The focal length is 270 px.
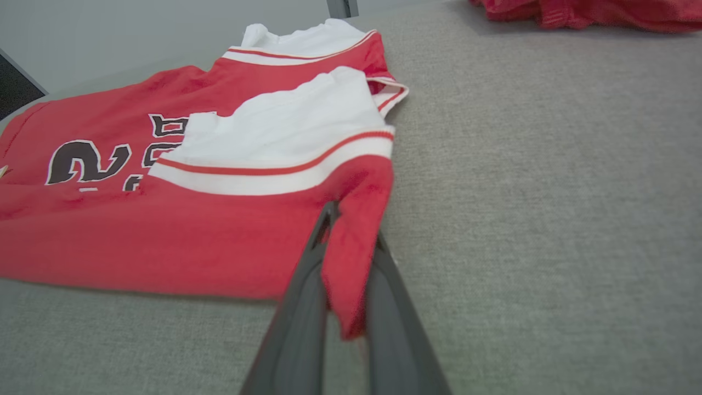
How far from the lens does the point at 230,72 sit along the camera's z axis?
239 millimetres

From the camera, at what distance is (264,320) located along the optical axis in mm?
117

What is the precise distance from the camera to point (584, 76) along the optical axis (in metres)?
0.168

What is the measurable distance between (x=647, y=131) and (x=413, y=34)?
19.0 centimetres

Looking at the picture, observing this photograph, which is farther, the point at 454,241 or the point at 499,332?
the point at 454,241

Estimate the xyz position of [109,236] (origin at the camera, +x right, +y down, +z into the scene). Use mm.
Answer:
(-134, 24, 145)

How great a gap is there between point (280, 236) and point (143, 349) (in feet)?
0.271

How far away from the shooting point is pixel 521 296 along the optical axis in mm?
104

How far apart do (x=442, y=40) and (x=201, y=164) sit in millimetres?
217

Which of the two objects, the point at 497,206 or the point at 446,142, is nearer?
the point at 497,206

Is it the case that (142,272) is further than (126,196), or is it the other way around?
(126,196)

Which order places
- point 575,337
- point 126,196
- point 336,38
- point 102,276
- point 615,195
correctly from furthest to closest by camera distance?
1. point 336,38
2. point 126,196
3. point 102,276
4. point 615,195
5. point 575,337

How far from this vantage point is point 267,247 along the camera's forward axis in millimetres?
126

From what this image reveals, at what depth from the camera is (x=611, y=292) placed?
0.323 feet

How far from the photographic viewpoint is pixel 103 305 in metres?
0.137

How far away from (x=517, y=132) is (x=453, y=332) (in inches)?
4.47

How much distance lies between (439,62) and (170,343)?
0.797 ft

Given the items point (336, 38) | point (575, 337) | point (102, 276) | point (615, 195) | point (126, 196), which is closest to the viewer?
point (575, 337)

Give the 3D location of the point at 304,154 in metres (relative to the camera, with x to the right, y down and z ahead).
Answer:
(-0.023, -0.020, 0.138)

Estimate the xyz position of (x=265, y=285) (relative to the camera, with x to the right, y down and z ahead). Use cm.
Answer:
(-3.8, 4.1, 11.8)

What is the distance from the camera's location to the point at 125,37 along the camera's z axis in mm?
668

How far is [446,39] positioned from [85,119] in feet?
1.145

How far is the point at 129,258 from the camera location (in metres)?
0.139
